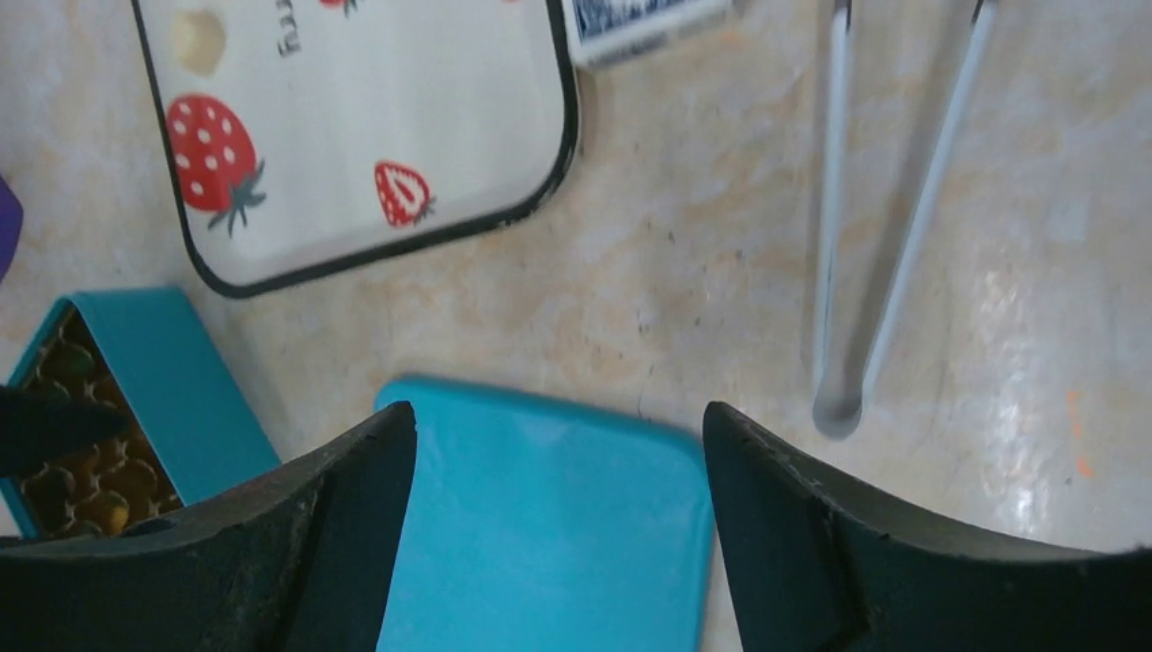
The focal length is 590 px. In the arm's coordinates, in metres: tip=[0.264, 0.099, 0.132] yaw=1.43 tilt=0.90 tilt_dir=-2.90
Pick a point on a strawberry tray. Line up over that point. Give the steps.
Strawberry tray: pixel (370, 121)
Spot straight below the gripper: (679, 364)
Error right in the picture ≈ -0.160 m
Error up in the picture ≈ 0.119 m
Picture right, in the arm's axes = (cos(yaw), sin(yaw)) = (cos(1.43), sin(1.43)) = (0.140, 0.990)
Picture up, in the arm's axes = (-sin(yaw), cos(yaw)) = (-0.990, 0.140)
Move = error right · picture right + error up · picture up = -0.160 · (0.140, 0.990) + 0.119 · (-0.990, 0.140) = (-0.140, -0.142) m
Goal = tip + move = (0.264, 0.099) + (-0.140, -0.142) = (0.124, -0.043) m
Length of the move = √((-0.140)² + (-0.142)²) = 0.199 m
Lined up before the move (within 0.02 m)? 0.199 ≥ 0.02, so no
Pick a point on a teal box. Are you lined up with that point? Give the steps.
Teal box: pixel (197, 421)
Spot straight below the gripper: (679, 364)
Error right in the picture ≈ -0.281 m
Error up in the picture ≈ -0.045 m
Picture right, in the arm's axes = (cos(yaw), sin(yaw)) = (cos(1.43), sin(1.43)) = (0.140, 0.990)
Picture up, in the arm's axes = (-sin(yaw), cos(yaw)) = (-0.990, 0.140)
Move = error right · picture right + error up · picture up = -0.281 · (0.140, 0.990) + (-0.045) · (-0.990, 0.140) = (0.005, -0.284) m
Goal = tip + move = (0.264, 0.099) + (0.005, -0.284) = (0.269, -0.185) m
Length of the move = √(0.005² + (-0.284)²) = 0.284 m
Lined up (within 0.02 m)? 0.284 ≥ 0.02, so no
